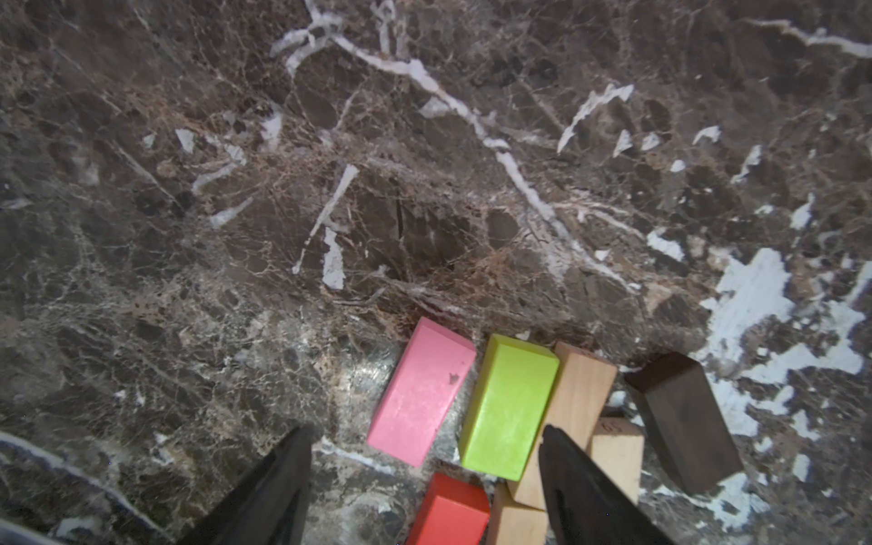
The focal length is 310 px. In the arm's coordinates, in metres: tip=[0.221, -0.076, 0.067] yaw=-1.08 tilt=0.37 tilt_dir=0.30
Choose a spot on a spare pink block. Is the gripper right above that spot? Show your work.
Spare pink block: at (420, 391)
Going straight down, the gripper lands at: (420, 378)
Error right in the picture ≈ -0.001 m
Error up in the picture ≈ -0.005 m
Picture right, in the arm's axes = (cos(yaw), sin(yaw)) = (cos(-1.08), sin(-1.08)) = (0.471, -0.882)
Picture up, in the arm's axes = (-sin(yaw), cos(yaw)) = (0.882, 0.471)
Move = error right * picture right + error up * picture up = -0.001 * (0.471, -0.882) + (-0.005) * (0.882, 0.471) = (-0.005, -0.001) m
New position = tip + move = (0.221, -0.076) + (-0.005, -0.001) = (0.216, -0.077) m
Distance to move = sqrt((-0.005)^2 + (-0.001)^2) = 0.005 m
Lined up (within 0.02 m)? 0.005 < 0.02, so yes
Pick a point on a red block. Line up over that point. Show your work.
Red block: at (448, 514)
Going straight down, the gripper lands at: (420, 378)
Error right in the picture ≈ 0.013 m
Error up in the picture ≈ -0.066 m
Picture right, in the arm's axes = (cos(yaw), sin(yaw)) = (cos(-1.08), sin(-1.08)) = (0.471, -0.882)
Picture up, in the arm's axes = (-sin(yaw), cos(yaw)) = (0.882, 0.471)
Move = error right * picture right + error up * picture up = 0.013 * (0.471, -0.882) + (-0.066) * (0.882, 0.471) = (-0.052, -0.043) m
New position = tip + move = (0.221, -0.076) + (-0.052, -0.043) = (0.169, -0.119) m
Distance to move = sqrt((-0.052)^2 + (-0.043)^2) = 0.067 m
Lined up before the move (within 0.02 m)? 0.067 >= 0.02, so no
